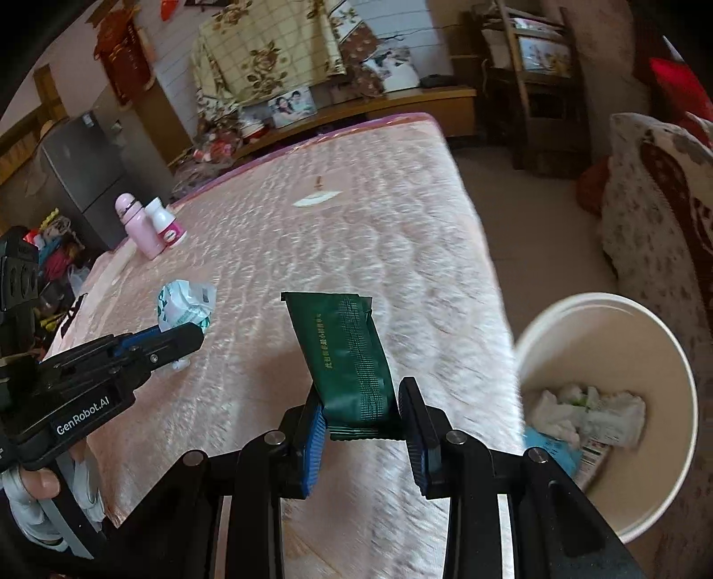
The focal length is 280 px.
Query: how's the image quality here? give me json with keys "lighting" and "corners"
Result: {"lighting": "dim indoor light", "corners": "darkened at the edges"}
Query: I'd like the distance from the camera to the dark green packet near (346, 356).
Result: 115 mm
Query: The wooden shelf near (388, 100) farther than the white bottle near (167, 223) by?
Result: 589 mm
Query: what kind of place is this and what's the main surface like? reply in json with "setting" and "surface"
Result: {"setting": "cluttered room in a home", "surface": "pale pinkish quilted cover"}
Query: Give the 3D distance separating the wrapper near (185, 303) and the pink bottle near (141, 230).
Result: 466 mm
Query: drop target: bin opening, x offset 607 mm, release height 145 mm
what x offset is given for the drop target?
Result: 607 mm
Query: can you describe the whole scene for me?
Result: a black gripper is holding a dark green packet over a pale quilted surface, with another gripper holding a crumpled white and teal wrapper on the left. a white bin with some trash in it sits on the right. behind them is a cluttered room with a wooden shelf, photos and a patterned cloth.
